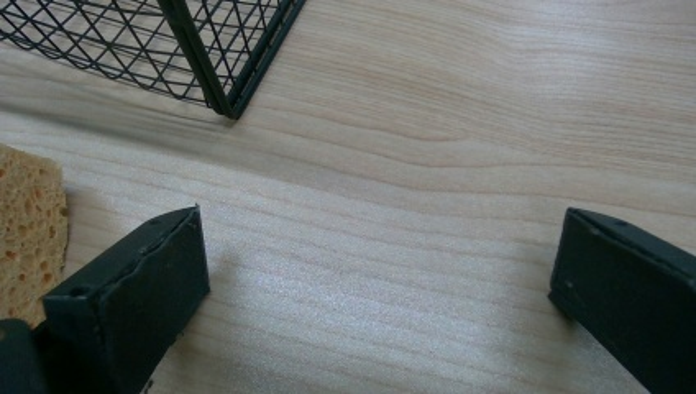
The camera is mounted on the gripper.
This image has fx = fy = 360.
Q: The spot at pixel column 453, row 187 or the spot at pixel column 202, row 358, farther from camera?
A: spot at pixel column 453, row 187
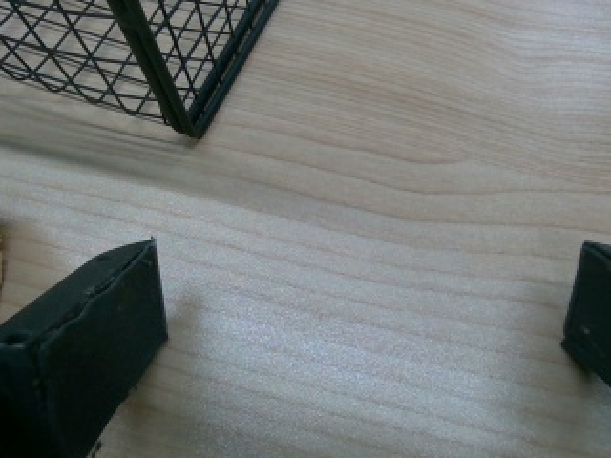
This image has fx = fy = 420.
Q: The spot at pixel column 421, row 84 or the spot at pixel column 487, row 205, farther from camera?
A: spot at pixel column 421, row 84
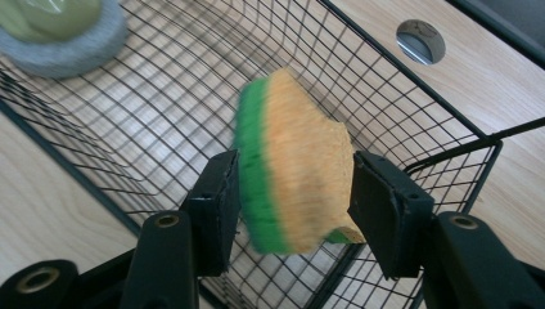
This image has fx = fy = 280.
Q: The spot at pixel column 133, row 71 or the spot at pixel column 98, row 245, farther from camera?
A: spot at pixel column 133, row 71
